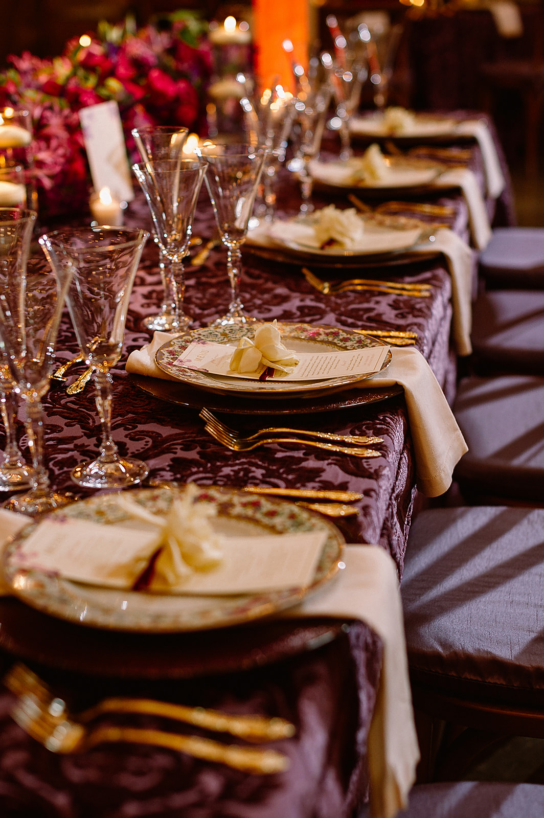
| est. distance the white dinner plate at (271, 385) to the white table card at (302, 368) (cm) | 5.6 |
| farther of the folded cream linen at (419, 406) and the gold salad fork at (150, 707) | folded cream linen |
| camera range to the crystal wine glass at (100, 328) (cm) | 112.8 |
| the gold fork at (94, 736) z-depth (cm) | 87.1 |
| the surface at (320, 602) depth (from camera) (cm) | 93.8 |
| 3D dist the crystal wine glass at (100, 328) to the gold salad fork at (150, 707) (cm) | 36.8 |
| measured depth of the white table card at (302, 368) (cm) | 127.0 |
| viewer distance to the white dinner plate at (271, 385) (cm) | 122.7 |
